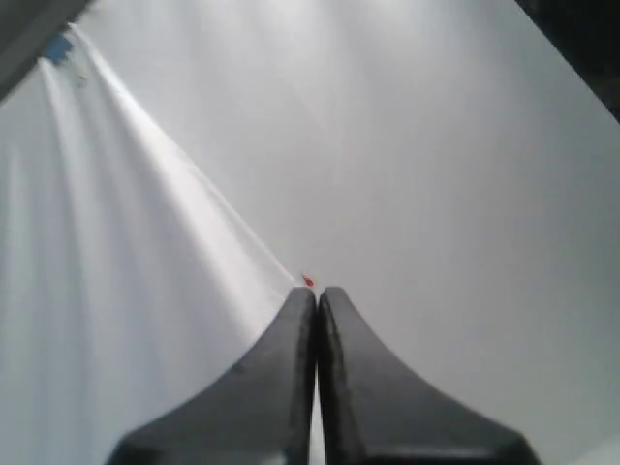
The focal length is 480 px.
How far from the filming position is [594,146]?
2.033 ft

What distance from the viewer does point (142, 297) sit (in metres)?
0.70

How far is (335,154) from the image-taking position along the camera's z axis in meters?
0.66

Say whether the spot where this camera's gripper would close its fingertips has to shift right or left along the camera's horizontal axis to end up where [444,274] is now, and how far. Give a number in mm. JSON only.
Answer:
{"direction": "right", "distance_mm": 182}

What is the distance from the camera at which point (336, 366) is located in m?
0.08

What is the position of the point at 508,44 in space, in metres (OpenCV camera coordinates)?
(0.254, -0.216, 0.615)

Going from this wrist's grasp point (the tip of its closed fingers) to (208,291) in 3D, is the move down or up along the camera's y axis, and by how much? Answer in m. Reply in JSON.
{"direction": "down", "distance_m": 0.077}

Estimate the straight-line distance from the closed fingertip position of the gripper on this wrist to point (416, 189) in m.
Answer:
0.55

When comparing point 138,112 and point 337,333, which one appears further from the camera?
point 138,112

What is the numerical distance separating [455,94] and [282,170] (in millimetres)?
252

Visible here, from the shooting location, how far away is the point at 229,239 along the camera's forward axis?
26.94 inches

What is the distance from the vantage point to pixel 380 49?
634mm

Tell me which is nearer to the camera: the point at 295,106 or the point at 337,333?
the point at 337,333

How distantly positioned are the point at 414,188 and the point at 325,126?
0.15 metres

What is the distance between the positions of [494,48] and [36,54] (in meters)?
0.62

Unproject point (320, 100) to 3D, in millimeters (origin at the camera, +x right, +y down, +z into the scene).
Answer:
(15, -154, 650)

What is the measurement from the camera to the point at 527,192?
24.93 inches

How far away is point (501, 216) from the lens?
63.9cm

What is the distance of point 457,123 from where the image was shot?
2.088 ft

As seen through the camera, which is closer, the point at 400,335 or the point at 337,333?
the point at 337,333

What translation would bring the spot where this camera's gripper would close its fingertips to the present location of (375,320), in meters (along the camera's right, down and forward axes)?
(0.091, 0.116, 0.549)

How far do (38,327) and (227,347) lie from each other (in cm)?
29.6

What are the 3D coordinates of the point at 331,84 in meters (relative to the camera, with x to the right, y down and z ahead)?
(0.031, -0.174, 0.646)

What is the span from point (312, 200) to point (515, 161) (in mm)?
274

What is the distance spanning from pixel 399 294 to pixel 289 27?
0.39m
